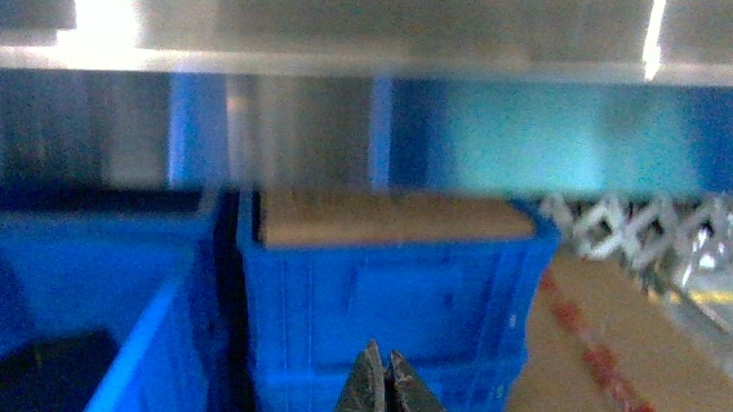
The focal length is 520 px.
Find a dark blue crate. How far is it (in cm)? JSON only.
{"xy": [444, 304], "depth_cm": 55.2}
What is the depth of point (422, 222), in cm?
56.1
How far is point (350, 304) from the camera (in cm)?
53.4
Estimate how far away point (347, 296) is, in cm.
53.1
